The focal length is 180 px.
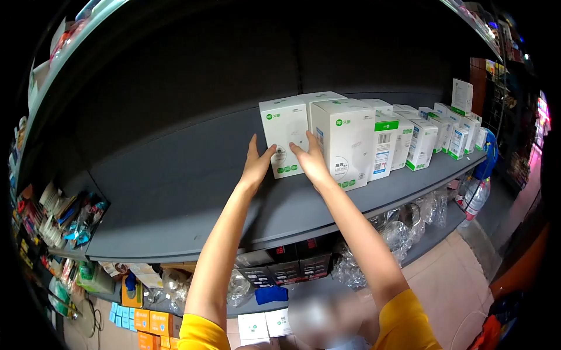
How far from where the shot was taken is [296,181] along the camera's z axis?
0.461 metres

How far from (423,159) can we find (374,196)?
217 mm

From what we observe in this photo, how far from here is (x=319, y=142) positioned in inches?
14.96

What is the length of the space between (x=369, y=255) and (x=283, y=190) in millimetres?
266

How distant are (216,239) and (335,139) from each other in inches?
10.51

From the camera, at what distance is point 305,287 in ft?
1.909

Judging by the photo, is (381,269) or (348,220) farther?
(348,220)

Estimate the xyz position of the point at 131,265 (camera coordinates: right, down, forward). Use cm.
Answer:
(-66.6, 40.2, 51.2)

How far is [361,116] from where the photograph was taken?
0.304 metres

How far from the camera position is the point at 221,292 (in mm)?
206

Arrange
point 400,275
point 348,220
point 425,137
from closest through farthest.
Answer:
1. point 400,275
2. point 348,220
3. point 425,137

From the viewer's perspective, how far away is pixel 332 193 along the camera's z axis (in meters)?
0.294

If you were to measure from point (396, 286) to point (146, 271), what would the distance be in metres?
0.852

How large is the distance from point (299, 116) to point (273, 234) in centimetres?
26.7

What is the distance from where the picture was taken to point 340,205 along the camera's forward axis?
281mm

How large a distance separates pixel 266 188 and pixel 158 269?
1.987 feet

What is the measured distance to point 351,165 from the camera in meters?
0.366

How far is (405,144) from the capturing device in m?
0.396

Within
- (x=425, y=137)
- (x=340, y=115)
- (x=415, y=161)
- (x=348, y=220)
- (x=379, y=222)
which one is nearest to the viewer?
(x=348, y=220)

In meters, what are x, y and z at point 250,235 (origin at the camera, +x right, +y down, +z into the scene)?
(-0.064, 0.125, 0.356)

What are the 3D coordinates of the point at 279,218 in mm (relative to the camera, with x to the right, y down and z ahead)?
(-3, 92, 377)

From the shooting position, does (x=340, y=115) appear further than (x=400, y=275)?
Yes

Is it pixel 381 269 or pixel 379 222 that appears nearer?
pixel 381 269
